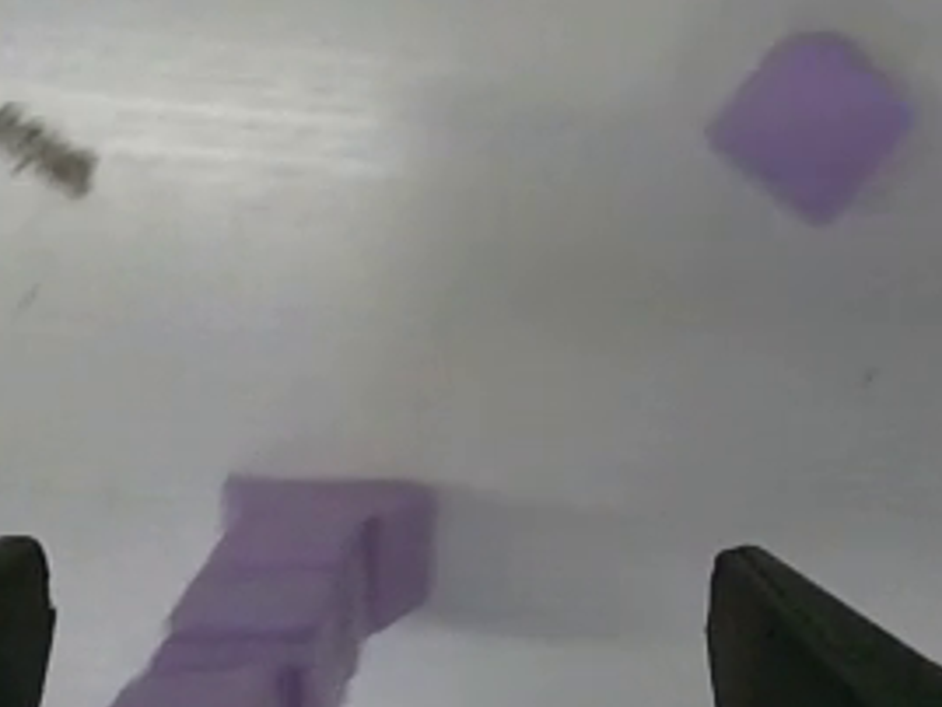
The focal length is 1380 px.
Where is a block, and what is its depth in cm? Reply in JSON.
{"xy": [810, 127], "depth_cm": 28.3}
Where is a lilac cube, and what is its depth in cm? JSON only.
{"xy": [281, 523], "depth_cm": 31.9}
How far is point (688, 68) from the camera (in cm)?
31.1
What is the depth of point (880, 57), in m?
0.31
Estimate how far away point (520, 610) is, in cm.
34.5
